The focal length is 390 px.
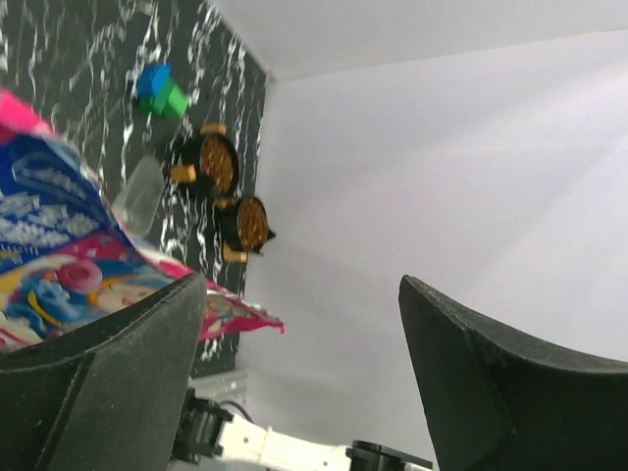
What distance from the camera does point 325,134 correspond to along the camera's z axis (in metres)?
0.933

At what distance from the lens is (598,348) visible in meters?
0.641

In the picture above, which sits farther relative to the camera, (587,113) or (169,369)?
(587,113)

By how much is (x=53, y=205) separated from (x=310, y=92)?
0.841 metres

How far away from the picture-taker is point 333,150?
916 mm

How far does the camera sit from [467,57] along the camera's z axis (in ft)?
2.785

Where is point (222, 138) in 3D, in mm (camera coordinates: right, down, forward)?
(-160, -189, 727)

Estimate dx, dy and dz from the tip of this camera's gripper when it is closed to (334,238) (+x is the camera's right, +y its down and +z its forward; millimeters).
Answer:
(63, -18, 720)

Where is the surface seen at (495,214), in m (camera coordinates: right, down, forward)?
(0.371, -0.048, 0.754)

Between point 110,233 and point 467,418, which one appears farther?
point 110,233

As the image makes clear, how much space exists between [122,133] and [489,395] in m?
0.615

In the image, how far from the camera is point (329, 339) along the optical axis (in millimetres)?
828

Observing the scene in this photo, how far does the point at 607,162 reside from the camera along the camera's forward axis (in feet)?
2.268

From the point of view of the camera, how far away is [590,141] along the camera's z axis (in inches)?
28.03

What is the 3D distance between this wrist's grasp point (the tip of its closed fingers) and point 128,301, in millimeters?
236

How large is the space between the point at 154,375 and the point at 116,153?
53.9 centimetres

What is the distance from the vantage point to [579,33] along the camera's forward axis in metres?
0.785

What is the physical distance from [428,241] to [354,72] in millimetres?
463

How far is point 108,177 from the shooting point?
0.552 metres

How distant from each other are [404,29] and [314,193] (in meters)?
0.402

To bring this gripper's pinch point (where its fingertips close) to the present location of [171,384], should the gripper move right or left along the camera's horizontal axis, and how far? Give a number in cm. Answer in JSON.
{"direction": "left", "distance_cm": 4.3}

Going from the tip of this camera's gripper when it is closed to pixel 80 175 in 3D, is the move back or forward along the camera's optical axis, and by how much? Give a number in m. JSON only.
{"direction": "forward", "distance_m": 0.053}

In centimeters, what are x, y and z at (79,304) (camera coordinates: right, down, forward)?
(-19.1, 5.5, 32.0)

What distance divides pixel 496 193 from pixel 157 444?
78.9cm

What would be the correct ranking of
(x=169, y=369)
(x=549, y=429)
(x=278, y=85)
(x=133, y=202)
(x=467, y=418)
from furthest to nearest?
(x=278, y=85)
(x=133, y=202)
(x=169, y=369)
(x=467, y=418)
(x=549, y=429)

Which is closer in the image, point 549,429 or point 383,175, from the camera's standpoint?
point 549,429

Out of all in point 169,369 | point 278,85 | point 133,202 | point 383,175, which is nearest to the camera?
point 169,369
